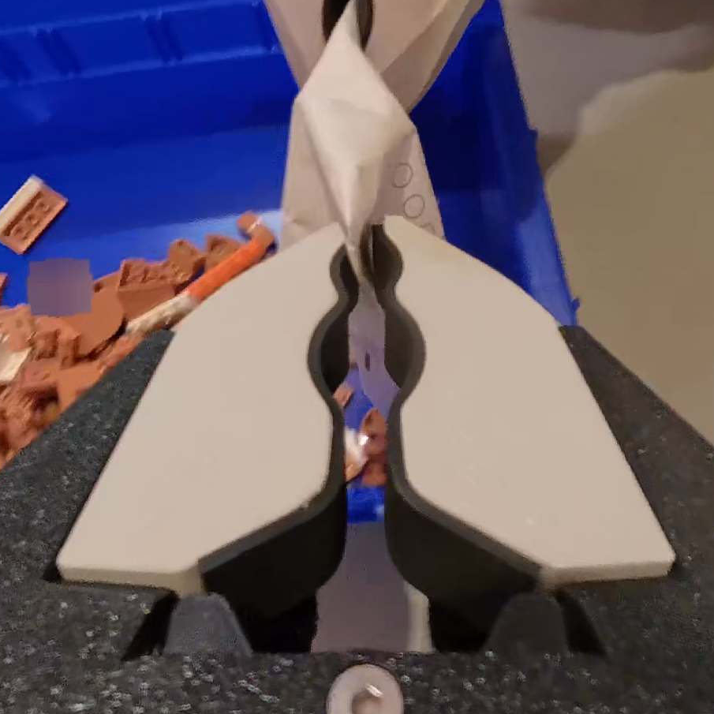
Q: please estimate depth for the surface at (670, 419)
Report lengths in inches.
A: approximately 3.2 in
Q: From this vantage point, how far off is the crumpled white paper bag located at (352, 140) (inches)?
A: approximately 4.8 in
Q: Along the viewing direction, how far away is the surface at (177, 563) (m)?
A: approximately 0.068 m
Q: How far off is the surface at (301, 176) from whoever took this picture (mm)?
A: approximately 141 mm
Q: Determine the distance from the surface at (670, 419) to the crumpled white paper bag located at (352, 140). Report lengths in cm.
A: approximately 7.7 cm
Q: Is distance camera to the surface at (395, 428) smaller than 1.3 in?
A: no
